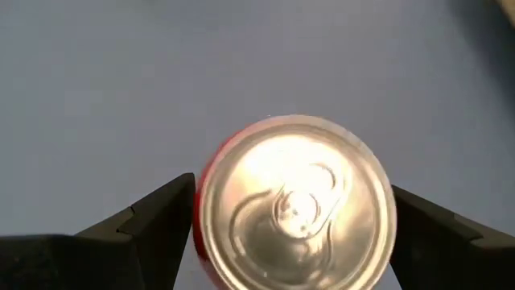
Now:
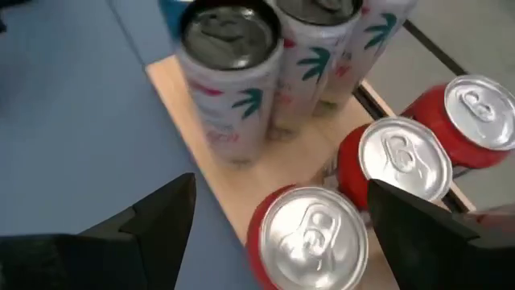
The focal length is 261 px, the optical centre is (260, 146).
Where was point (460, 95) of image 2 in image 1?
out of view
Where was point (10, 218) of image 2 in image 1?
[262, 80]
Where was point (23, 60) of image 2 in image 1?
out of view
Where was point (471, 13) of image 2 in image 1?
out of view
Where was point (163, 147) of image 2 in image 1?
[439, 40]
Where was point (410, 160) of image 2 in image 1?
out of view
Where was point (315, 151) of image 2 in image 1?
out of view
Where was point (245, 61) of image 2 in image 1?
out of view
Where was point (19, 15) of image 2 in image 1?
out of view
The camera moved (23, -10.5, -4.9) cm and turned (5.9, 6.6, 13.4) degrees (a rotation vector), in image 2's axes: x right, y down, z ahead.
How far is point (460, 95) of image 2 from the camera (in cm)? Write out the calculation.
Same point in image 1: out of view, so can't triangulate
Depth by eye ≈ 16.5 cm
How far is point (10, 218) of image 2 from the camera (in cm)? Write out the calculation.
Same point in image 1: (262, 80)
Lens distortion: small
With the camera's turn undone = (262, 80) rotated by (-5.9, -6.6, -13.4) degrees = (220, 112)
Disparity in x = 220 − 10 = 210 px
Pixels from centre = 220 − 260 = -40 px
Depth = (focal length × move right − pixels from centre × move ahead) / disparity = (261 × 23 − (-40) × (-4.9)) / 210 = (6003 − 196) / 210 = 5807 / 210 = 27.7 cm
